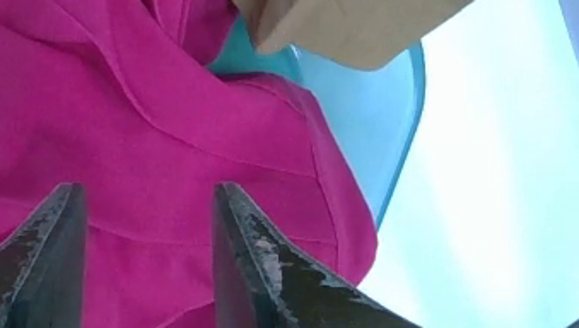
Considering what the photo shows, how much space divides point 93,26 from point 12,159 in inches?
2.56

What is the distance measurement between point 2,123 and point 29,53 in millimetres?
31

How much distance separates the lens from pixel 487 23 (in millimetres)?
677

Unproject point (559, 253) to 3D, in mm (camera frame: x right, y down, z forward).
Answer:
(230, 77, 704)

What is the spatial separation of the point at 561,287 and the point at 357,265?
340mm

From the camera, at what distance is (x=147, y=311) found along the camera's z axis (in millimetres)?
359

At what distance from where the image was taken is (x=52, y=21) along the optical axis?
0.29 metres

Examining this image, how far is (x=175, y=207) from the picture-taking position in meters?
0.35

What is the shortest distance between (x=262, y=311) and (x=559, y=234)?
665 mm

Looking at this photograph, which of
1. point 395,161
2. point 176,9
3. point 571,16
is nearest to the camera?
point 176,9

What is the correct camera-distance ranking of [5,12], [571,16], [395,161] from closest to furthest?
[5,12] → [395,161] → [571,16]

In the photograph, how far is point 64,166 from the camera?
0.30 metres

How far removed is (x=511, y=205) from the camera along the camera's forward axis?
672 millimetres

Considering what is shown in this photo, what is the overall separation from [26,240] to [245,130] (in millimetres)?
282

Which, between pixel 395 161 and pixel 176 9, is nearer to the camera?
pixel 176 9

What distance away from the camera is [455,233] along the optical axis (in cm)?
62.5

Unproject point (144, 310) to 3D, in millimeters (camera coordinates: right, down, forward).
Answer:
(-71, 71, 356)

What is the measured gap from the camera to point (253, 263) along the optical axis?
100 mm

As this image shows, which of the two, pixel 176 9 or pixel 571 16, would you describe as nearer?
pixel 176 9

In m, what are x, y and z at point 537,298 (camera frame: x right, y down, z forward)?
(0.204, 0.112, 0.679)

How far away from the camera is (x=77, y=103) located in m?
0.31

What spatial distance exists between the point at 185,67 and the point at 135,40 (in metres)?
0.03
